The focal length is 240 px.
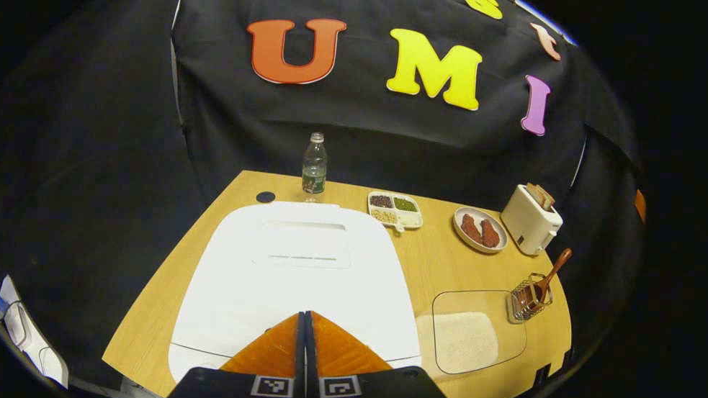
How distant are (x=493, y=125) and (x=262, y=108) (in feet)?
2.693

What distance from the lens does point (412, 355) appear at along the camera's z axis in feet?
0.485

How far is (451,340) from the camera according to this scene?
31.2 cm

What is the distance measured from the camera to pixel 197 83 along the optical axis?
0.572 metres

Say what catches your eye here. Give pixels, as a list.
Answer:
- rice cooker [296,278]

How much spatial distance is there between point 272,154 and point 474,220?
0.724m

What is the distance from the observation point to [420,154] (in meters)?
0.793

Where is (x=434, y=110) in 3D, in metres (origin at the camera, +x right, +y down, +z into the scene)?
(0.289, -0.346, 0.710)

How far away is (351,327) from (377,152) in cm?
69.6

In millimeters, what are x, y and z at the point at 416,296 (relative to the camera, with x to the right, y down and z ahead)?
(130, 211, 401)

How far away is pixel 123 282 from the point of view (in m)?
0.457

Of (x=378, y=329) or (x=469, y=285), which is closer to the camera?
(x=378, y=329)

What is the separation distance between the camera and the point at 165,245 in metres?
0.673

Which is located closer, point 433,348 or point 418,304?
point 433,348

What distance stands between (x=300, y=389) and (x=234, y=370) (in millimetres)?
34

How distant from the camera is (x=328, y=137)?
75.0cm

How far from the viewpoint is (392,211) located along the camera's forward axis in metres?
0.623

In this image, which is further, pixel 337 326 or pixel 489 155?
pixel 489 155
